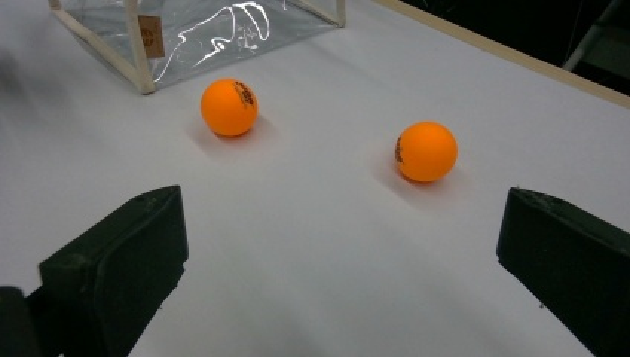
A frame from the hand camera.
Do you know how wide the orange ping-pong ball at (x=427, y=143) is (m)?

0.038 m.

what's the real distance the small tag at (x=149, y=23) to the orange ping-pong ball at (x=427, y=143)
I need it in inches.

9.1 in.

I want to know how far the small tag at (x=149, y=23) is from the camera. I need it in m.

0.254 m.

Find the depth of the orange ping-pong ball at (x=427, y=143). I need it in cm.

20.2 cm.

